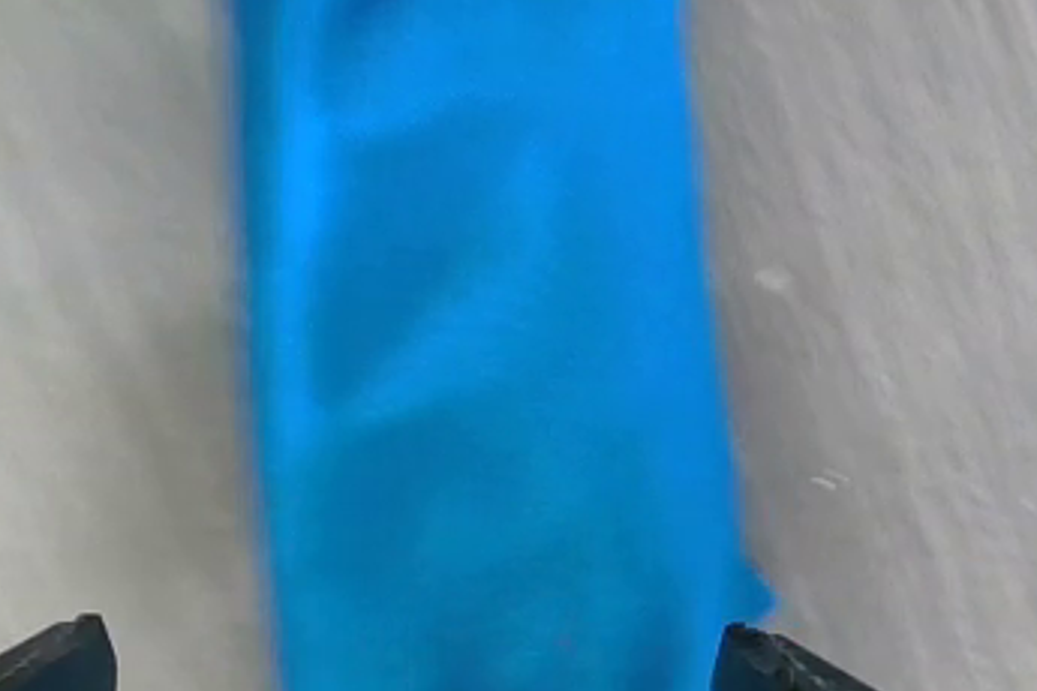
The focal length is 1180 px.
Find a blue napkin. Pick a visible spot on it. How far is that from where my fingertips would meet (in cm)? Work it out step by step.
Where the fingertips would meet: at (415, 666), depth ≈ 14.9 cm
Blue napkin: at (488, 419), depth ≈ 18.4 cm
Ahead = object depth - fingertip depth = 18.4 - 14.9 = 3.5 cm
Right of the fingertips ≈ 1.1 cm
Down from the fingertips ≈ -3.4 cm
Straight-line distance = √(ahead² + right² + down²) = √(3.5² + 1.1² + (-3.4)²) = 5.0 cm
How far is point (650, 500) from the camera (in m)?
0.190
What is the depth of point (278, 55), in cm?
17.1
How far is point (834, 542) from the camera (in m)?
0.196
